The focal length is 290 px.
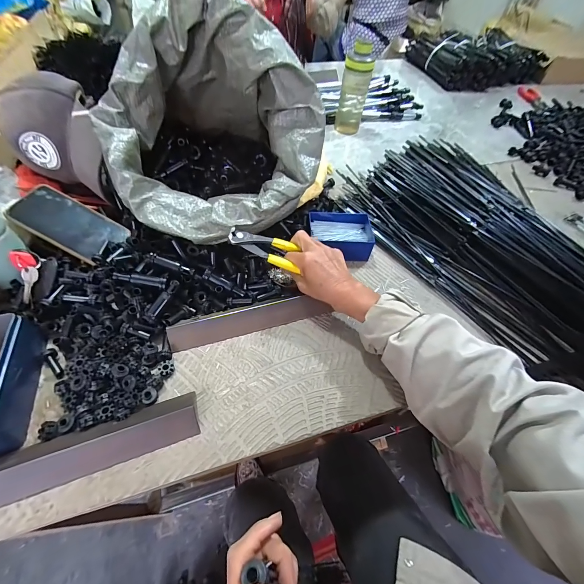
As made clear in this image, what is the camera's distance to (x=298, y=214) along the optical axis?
0.528m

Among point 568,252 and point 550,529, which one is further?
point 568,252

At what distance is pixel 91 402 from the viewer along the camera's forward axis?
1.105ft

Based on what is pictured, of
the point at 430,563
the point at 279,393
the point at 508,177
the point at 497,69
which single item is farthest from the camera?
the point at 497,69

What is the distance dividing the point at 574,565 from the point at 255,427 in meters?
0.278

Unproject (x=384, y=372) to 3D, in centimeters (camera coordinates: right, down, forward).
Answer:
(12.3, 10.7, 38.1)

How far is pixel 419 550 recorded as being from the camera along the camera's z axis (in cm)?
42.6

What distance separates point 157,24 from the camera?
391 mm

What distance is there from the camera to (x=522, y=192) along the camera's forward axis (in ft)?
2.275

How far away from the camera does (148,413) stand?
33.6 cm

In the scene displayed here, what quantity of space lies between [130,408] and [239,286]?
20.8 centimetres

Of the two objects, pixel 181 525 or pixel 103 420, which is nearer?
pixel 103 420

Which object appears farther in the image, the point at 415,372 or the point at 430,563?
the point at 430,563

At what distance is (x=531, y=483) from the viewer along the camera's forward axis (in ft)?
0.760

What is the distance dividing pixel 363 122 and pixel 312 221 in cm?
56.1

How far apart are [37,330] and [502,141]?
122.6 centimetres

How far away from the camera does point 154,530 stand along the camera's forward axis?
0.912 metres

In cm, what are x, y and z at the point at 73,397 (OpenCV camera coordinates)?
(-25.9, 12.4, 34.0)

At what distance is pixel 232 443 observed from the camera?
0.329 m

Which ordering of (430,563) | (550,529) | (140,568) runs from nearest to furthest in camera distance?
(550,529) < (430,563) < (140,568)

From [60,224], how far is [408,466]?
47.75 inches

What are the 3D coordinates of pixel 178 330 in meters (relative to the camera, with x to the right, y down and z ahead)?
(-0.158, 0.053, 0.397)

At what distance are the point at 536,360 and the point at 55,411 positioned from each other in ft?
2.090
